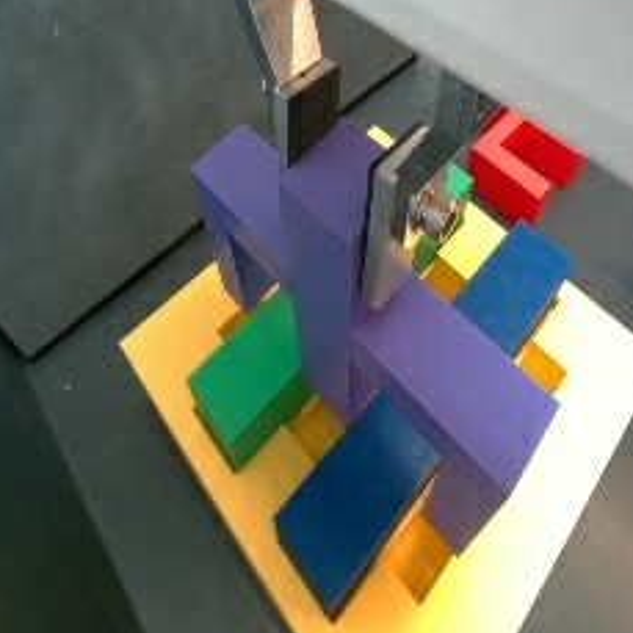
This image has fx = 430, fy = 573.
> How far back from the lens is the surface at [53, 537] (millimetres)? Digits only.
227
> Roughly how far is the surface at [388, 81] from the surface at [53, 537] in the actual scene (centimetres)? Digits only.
43.2
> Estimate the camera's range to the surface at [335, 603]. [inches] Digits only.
6.8
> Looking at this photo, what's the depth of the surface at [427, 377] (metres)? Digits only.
0.149
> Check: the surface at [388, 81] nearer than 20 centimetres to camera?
no
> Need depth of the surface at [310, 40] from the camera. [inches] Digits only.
5.5
